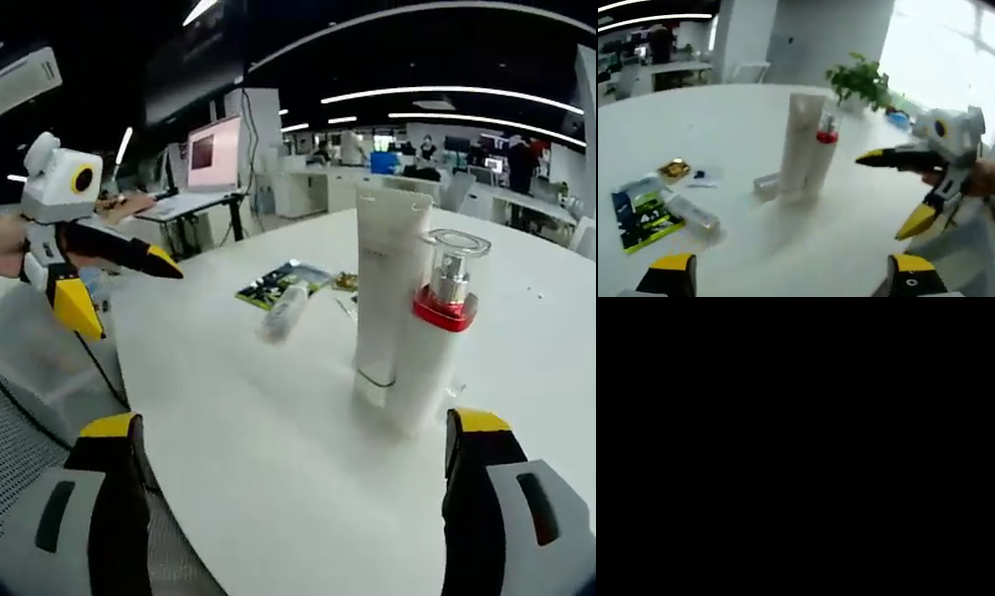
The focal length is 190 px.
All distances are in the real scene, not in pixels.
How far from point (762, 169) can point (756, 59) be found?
2906mm

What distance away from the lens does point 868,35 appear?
7.200 feet

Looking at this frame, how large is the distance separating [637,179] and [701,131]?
0.800 feet

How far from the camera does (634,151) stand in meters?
0.348

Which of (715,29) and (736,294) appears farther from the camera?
(715,29)

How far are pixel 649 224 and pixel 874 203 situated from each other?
423mm

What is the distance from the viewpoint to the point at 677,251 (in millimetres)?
189

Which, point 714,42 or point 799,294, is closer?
point 799,294

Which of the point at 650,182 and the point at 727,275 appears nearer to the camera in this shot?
the point at 727,275

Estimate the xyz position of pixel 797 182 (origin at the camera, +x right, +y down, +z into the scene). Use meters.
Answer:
(0.001, 0.055, 0.298)

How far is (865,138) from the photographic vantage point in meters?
0.706

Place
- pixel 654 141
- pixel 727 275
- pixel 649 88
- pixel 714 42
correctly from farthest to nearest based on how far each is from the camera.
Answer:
1. pixel 714 42
2. pixel 649 88
3. pixel 654 141
4. pixel 727 275

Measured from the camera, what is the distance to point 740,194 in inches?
12.45

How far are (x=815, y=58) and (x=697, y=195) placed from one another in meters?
3.094

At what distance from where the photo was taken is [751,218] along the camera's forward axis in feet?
0.903

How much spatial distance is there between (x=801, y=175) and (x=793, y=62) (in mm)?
3349

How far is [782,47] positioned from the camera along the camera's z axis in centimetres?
331.5

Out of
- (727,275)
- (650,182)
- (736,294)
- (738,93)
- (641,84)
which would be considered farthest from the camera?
(641,84)

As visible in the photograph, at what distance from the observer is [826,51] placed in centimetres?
272.2

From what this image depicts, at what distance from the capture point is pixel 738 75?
1.181 meters

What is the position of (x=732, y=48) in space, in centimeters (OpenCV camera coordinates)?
(-93.1, -151.6, 244.0)

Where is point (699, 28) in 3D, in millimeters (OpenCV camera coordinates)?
(-2328, -3070, 3543)

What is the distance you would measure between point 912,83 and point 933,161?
2.293 meters
